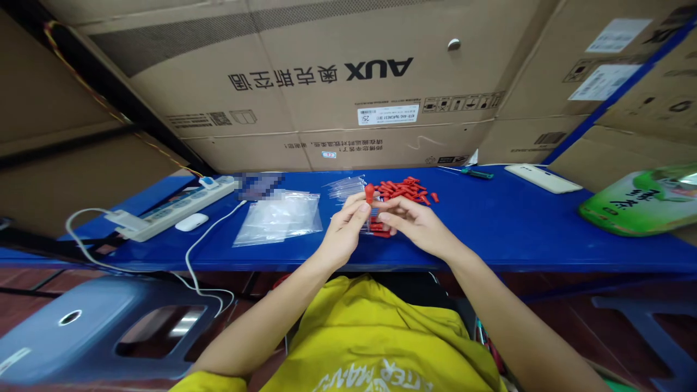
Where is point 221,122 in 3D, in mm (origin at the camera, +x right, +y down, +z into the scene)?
(-349, -264, 461)

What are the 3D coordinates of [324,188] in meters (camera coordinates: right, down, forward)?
(-0.083, -0.036, 0.497)

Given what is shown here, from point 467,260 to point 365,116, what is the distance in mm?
445

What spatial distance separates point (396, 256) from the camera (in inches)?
17.25

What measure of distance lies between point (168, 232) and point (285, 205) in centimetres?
30.7

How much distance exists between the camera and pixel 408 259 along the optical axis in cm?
43.5

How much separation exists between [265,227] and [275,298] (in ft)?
0.622

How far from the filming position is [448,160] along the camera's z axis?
0.560m

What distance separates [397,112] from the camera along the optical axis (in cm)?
42.2

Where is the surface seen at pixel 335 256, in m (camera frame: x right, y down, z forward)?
(-0.026, 0.112, 0.248)

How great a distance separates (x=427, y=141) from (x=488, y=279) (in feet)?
1.465

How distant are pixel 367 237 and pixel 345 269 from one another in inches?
4.60

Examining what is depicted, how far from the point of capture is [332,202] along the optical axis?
0.448 metres

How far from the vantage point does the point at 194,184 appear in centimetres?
61.0

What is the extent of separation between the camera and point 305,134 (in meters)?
0.486

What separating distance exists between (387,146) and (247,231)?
466 mm

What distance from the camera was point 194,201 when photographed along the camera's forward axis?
1.499ft

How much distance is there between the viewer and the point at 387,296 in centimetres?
39.0
